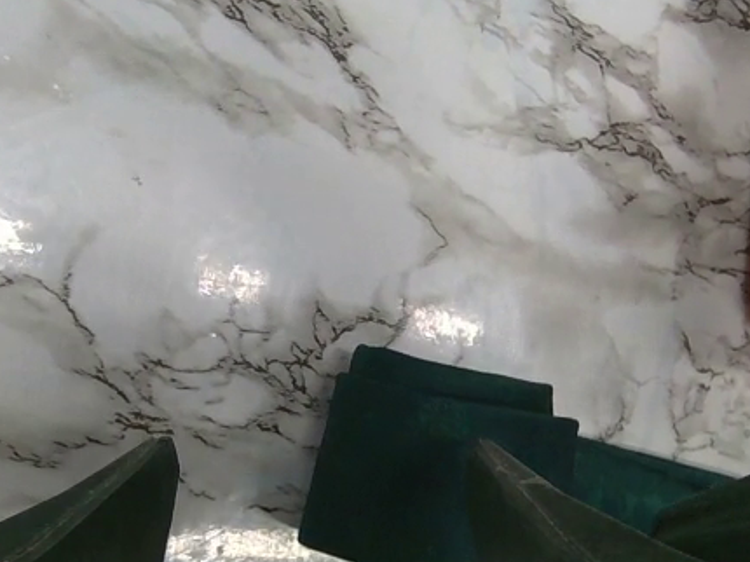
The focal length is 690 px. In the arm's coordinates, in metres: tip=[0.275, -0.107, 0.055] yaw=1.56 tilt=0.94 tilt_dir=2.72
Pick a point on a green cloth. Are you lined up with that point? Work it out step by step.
Green cloth: at (384, 505)
Spot straight below the gripper: (250, 433)
Offset right in the image ~ 0.022 m
Offset up in the image ~ -0.015 m
Image right, in the arm's axes = (cos(yaw), sin(yaw)) = (cos(1.56), sin(1.56)) = (0.011, 1.000)
Image up, in the arm's axes = (-sin(yaw), cos(yaw)) = (-1.000, 0.011)
Move = offset right * image right + offset up * image up = 0.022 * (0.011, 1.000) + (-0.015) * (-1.000, 0.011) = (0.015, 0.022) m
New position = tip + move = (0.275, -0.107) + (0.015, 0.022) = (0.290, -0.085) m
Distance to move = sqrt(0.015**2 + 0.022**2) = 0.027 m
Lined up (within 0.02 m)? 0.027 >= 0.02, so no
